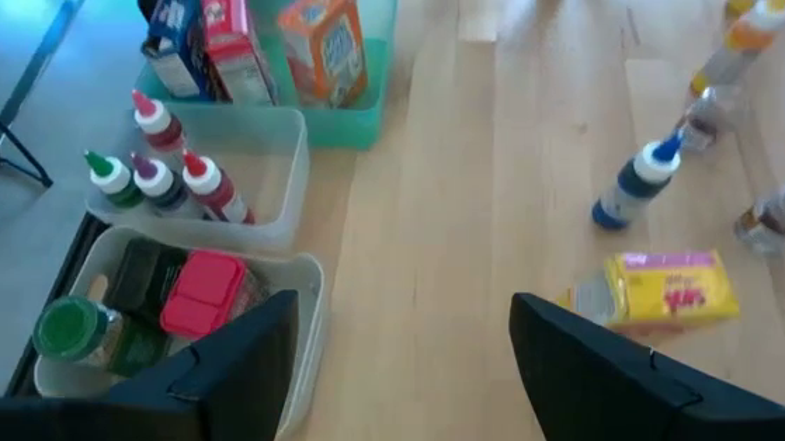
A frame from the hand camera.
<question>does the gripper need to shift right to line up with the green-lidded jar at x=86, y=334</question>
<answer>no</answer>
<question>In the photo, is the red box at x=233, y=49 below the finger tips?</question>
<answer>no</answer>
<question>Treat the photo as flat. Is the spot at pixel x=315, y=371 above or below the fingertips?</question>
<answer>below</answer>
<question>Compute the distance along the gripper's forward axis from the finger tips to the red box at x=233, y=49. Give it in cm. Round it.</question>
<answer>33 cm</answer>
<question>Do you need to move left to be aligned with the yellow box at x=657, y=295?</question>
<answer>no</answer>
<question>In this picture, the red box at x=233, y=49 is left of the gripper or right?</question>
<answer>left</answer>
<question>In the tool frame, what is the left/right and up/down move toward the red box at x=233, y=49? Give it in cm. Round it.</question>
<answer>12 cm to the left and 7 cm up</answer>
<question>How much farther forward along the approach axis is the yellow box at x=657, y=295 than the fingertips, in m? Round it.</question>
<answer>0.14 m</answer>
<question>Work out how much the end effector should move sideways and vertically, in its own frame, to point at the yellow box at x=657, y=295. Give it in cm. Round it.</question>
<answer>16 cm to the right and 7 cm down</answer>
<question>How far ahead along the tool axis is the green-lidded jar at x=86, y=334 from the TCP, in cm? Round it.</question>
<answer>16 cm</answer>
